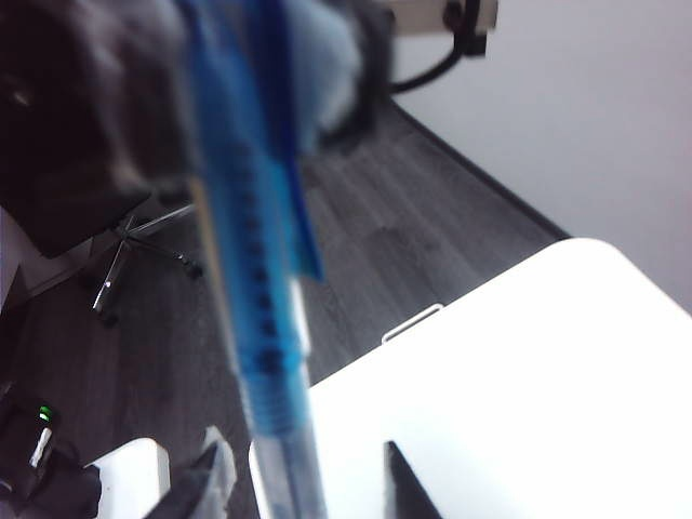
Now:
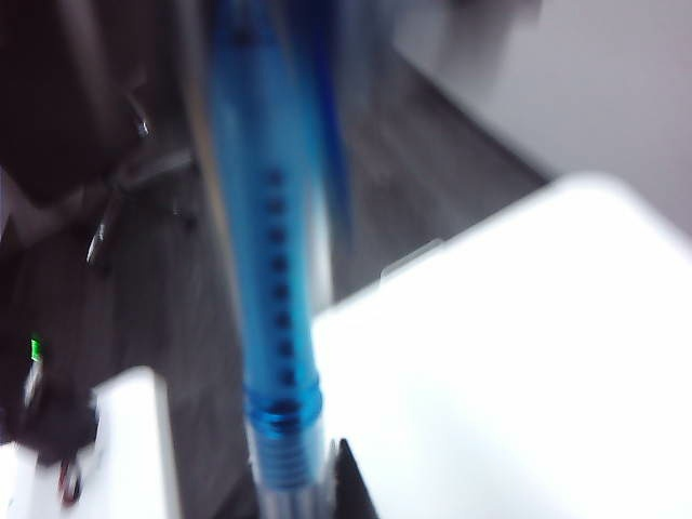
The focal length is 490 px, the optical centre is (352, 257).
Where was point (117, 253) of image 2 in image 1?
[123, 302]
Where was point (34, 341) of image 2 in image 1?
[44, 407]
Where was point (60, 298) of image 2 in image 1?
[64, 348]
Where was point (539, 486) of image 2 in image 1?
out of view
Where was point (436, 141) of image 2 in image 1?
[437, 191]
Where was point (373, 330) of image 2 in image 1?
[376, 390]
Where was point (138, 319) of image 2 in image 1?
[142, 370]
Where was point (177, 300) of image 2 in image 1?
[182, 350]
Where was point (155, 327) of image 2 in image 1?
[158, 377]
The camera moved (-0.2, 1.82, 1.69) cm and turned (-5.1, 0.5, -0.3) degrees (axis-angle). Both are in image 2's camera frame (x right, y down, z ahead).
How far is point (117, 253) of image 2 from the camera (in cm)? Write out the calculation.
In image 1: (123, 302)
Lens distortion: small
Without the rotation = (123, 302) rotated by (5.1, -0.5, 0.3) degrees = (119, 257)
Disparity in y = 257 − 253 = 4 px, too small to triangulate
Depth ≈ 200.6 cm
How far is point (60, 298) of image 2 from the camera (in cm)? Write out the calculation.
In image 1: (64, 348)
Lens distortion: small
Without the rotation = (64, 348) rotated by (5.1, -0.5, 0.3) degrees = (61, 302)
Disparity in y = 302 − 298 = 4 px, too small to triangulate
Depth ≈ 194.9 cm
